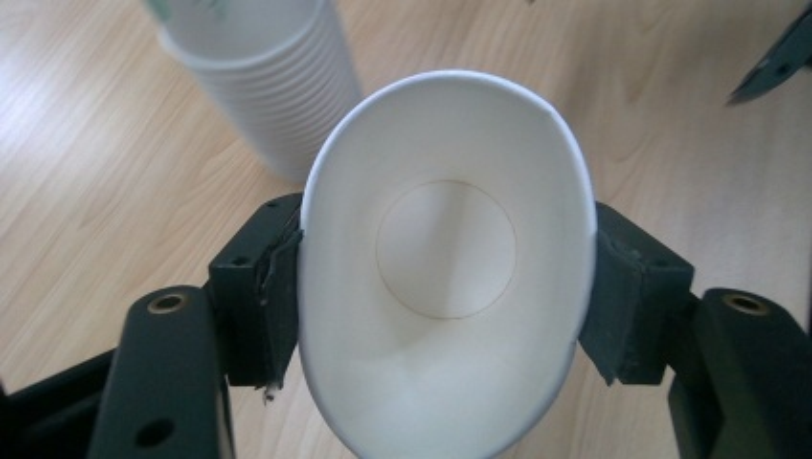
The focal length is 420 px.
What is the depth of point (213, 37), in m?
0.150
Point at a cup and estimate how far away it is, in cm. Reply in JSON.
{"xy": [445, 287], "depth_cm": 13.4}
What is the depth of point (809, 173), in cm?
22.3
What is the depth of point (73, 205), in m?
0.262
